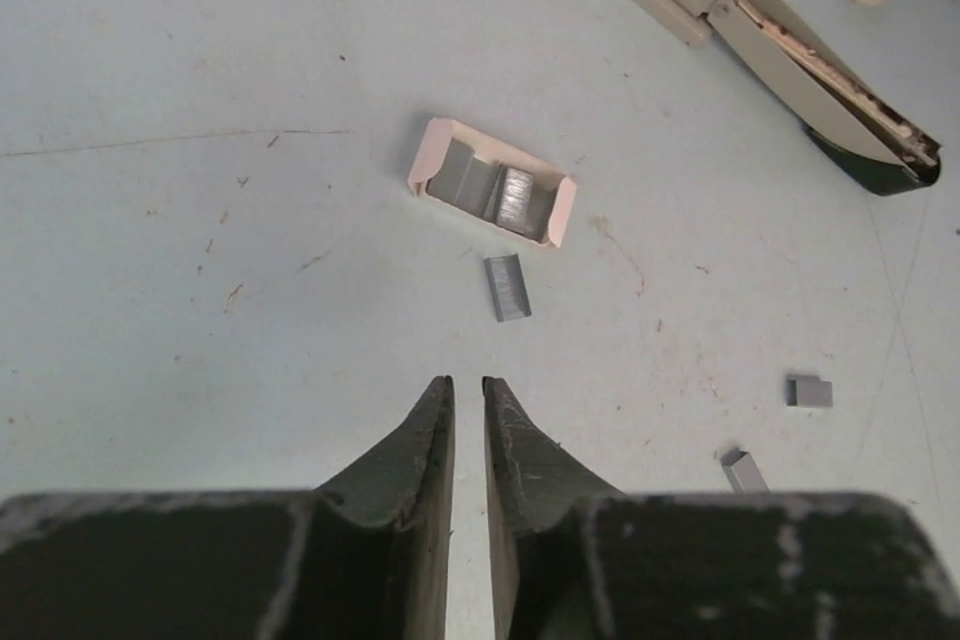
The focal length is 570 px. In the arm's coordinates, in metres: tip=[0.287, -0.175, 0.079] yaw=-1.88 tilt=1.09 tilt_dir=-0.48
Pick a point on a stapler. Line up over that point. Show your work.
Stapler: at (882, 150)
Where the gripper would land: (411, 401)
Offset right in the picture ≈ 0.229 m
Offset up in the picture ≈ 0.125 m
Picture right, in the arm's axes = (cos(yaw), sin(yaw)) = (cos(-1.88), sin(-1.88)) = (-0.304, -0.953)
Picture up, in the arm's axes = (-sin(yaw), cos(yaw)) = (0.953, -0.304)
Move = offset right * picture right + offset up * picture up = 0.229 * (-0.304, -0.953) + 0.125 * (0.953, -0.304) = (0.050, -0.256) m
Target = tip + move = (0.287, -0.175) + (0.050, -0.256) = (0.337, -0.431) m
Length of the move = sqrt(0.050^2 + (-0.256)^2) = 0.261 m
Already lined up (within 0.02 m)? 0.261 >= 0.02, so no
